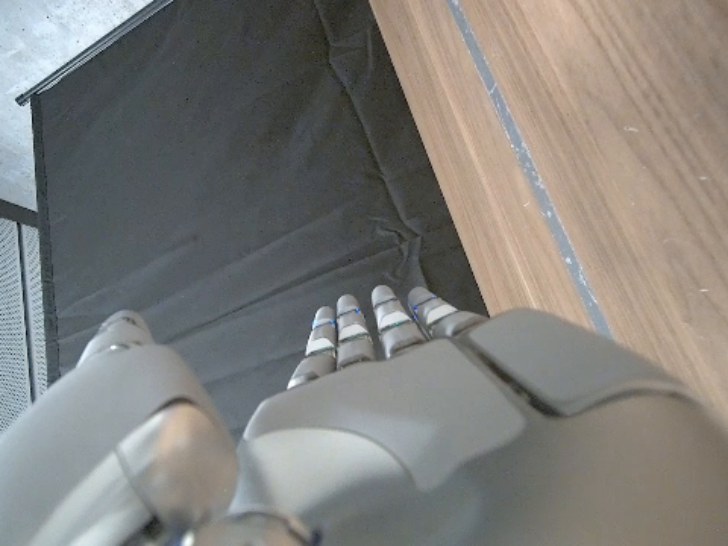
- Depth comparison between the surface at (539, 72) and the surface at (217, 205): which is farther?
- The surface at (217, 205).
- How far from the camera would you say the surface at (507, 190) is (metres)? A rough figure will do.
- About 0.36 meters.
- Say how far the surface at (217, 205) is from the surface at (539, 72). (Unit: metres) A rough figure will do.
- About 0.55 meters.
